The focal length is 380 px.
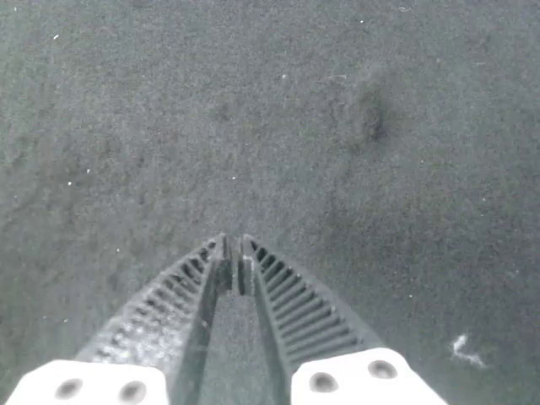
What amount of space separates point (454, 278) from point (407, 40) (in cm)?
11.3

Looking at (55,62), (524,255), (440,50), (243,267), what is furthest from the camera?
(55,62)

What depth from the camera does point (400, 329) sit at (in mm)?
156

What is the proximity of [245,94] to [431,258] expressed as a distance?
114mm

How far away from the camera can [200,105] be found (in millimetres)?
193

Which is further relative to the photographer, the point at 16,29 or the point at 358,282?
the point at 16,29

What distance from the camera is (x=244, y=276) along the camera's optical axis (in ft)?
0.409

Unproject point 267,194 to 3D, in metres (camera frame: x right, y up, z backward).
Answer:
(0.001, 0.001, -0.178)

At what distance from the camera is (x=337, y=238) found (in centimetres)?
16.8

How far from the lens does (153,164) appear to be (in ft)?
0.621

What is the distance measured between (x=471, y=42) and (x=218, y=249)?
154 millimetres

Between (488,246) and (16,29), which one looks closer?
(488,246)

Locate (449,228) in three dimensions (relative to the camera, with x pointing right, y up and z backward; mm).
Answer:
(78, -13, -163)

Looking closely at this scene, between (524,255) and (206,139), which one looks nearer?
(524,255)

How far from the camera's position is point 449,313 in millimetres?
155

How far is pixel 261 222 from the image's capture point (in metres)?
0.175

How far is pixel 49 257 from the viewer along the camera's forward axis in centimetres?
18.5

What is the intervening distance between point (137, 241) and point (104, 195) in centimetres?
3.0

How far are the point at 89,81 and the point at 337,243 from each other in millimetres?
155

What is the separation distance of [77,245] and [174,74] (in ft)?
0.322

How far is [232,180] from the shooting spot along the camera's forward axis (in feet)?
0.596

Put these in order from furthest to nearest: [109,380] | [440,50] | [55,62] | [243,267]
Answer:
[55,62]
[440,50]
[243,267]
[109,380]

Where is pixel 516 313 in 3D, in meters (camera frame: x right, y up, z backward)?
(0.099, -0.046, -0.151)
